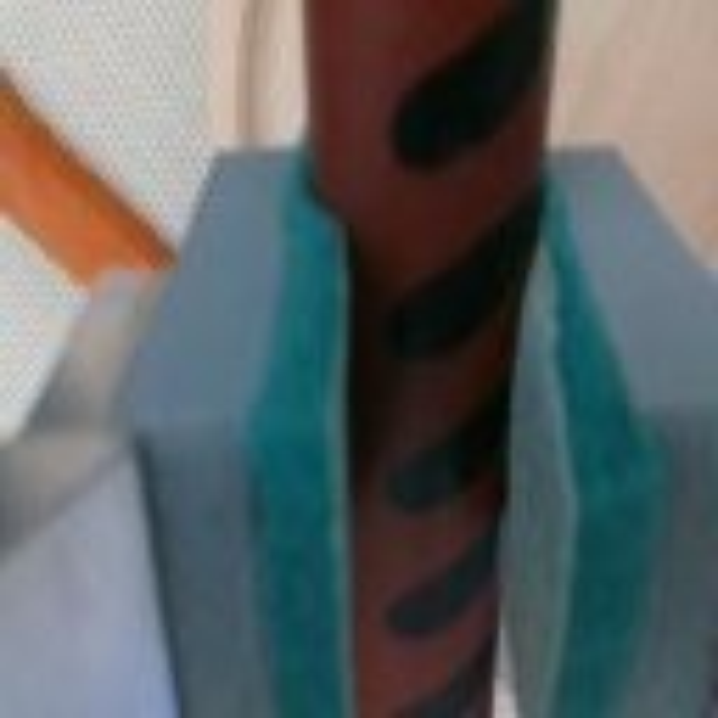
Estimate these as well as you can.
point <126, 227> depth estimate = 174 mm
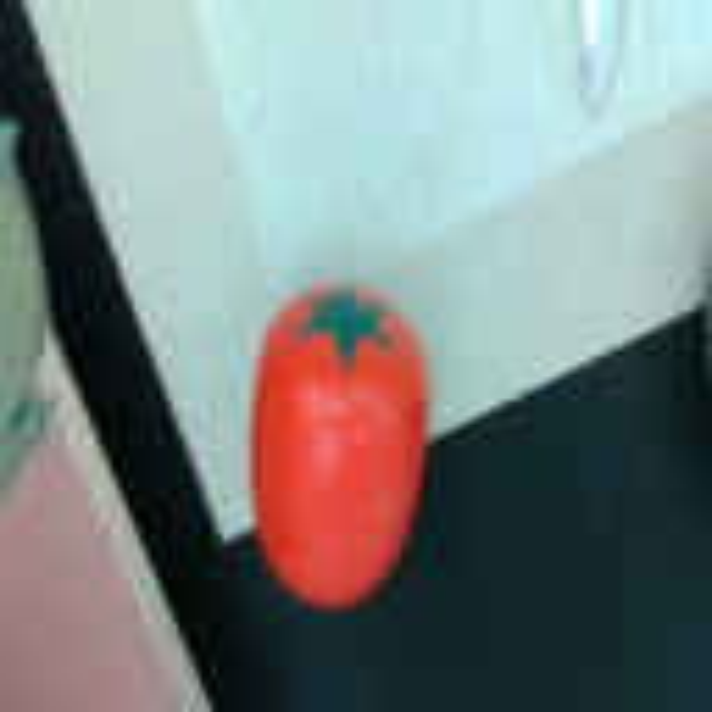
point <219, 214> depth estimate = 190 mm
